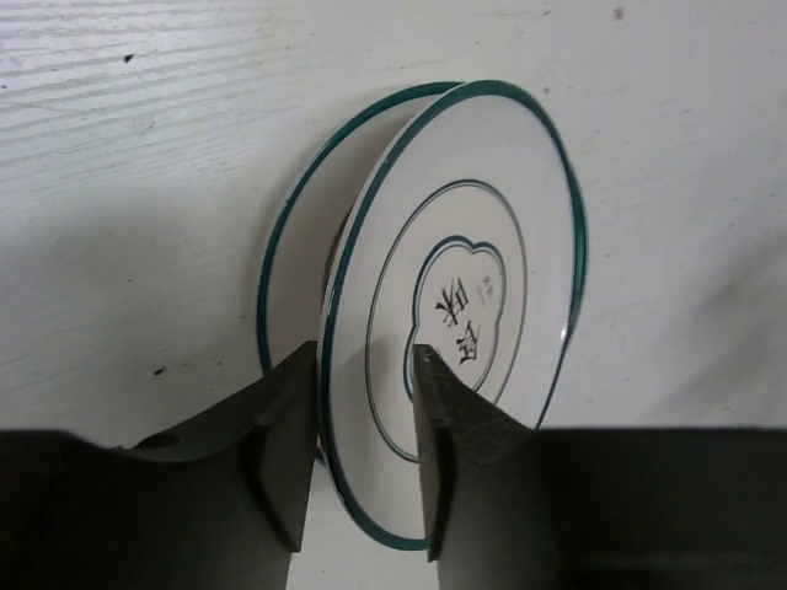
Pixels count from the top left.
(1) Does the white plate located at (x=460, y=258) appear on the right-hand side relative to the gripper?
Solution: yes
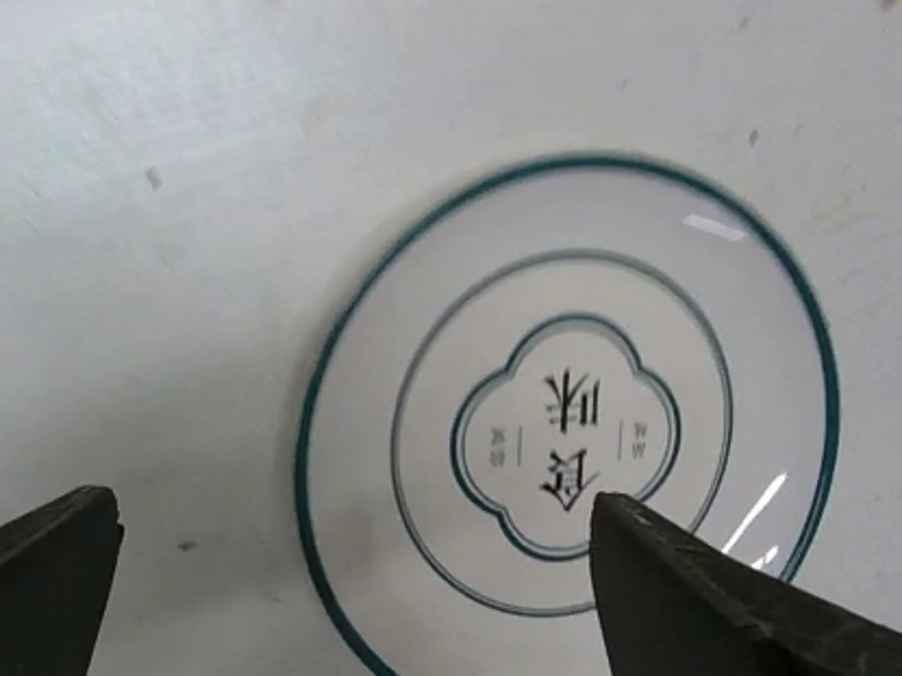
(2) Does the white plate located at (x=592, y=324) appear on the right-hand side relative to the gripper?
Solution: yes
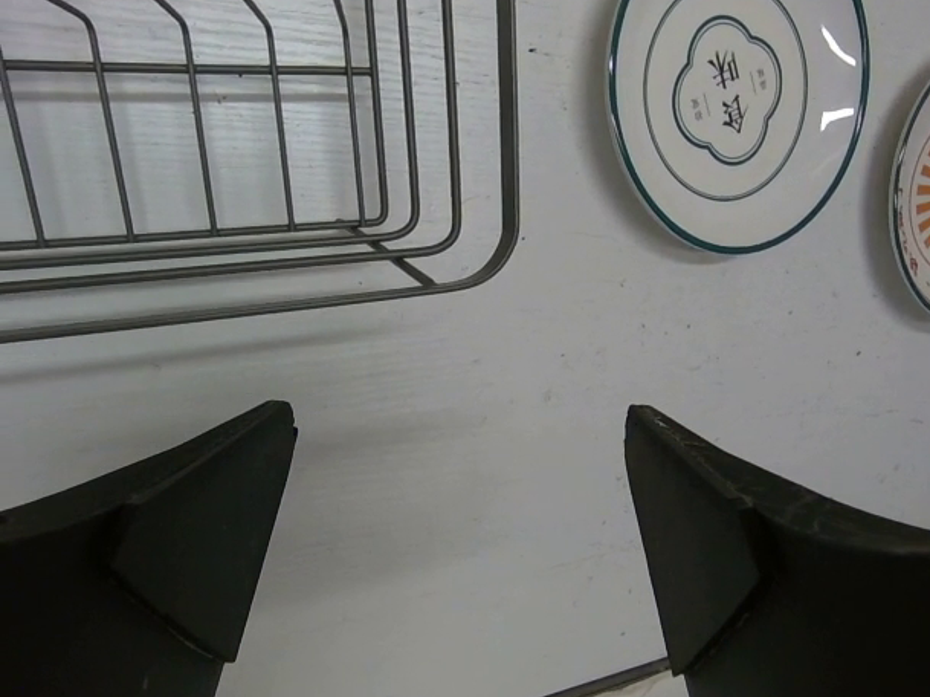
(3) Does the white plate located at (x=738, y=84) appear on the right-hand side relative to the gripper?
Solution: yes
